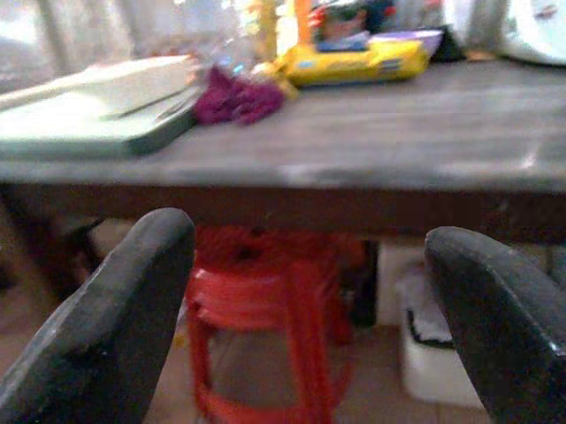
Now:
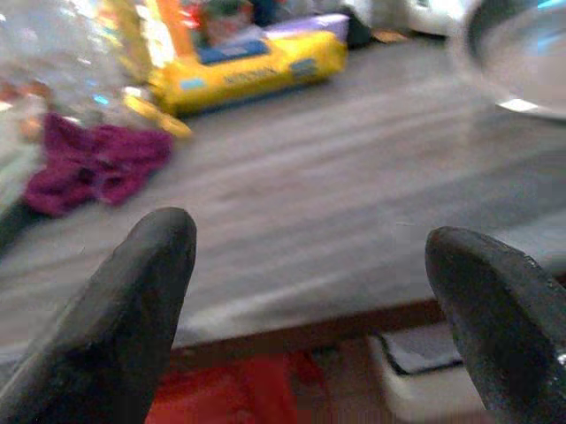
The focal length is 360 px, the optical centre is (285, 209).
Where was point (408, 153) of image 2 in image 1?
[436, 123]
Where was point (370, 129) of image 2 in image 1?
[420, 109]
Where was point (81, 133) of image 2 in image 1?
[229, 81]
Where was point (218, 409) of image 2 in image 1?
[266, 303]
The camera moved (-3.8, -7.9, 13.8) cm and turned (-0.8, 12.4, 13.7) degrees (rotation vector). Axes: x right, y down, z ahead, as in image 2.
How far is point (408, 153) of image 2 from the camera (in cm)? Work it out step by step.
In image 1: (436, 123)
Lens distortion: small
Corrected for the turn = (436, 123) rotated by (0.8, -12.4, -13.7) degrees = (329, 100)
Shift in x = 329 - 408 = -79 px
Pixels from centre = 329 - 285 = 44 px
Depth = (focal length * move right - pixels from centre * move ahead) / shift = (360 * (-3.8) - 44 * 13.8) / (-79) = (-1368 - 607.2) / (-79) = -1975.2 / (-79) = 25.0 cm
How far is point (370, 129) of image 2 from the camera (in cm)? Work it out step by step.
In image 1: (420, 109)
Lens distortion: small
Corrected for the turn = (420, 109) rotated by (0.8, -12.4, -13.7) degrees = (311, 90)
Shift in x = 311 - 370 = -59 px
Pixels from centre = 311 - 285 = 26 px
Depth = (focal length * move right - pixels from centre * move ahead) / shift = (360 * (-3.8) - 26 * 13.8) / (-59) = (-1368 - 358.8) / (-59) = -1726.8 / (-59) = 29.3 cm
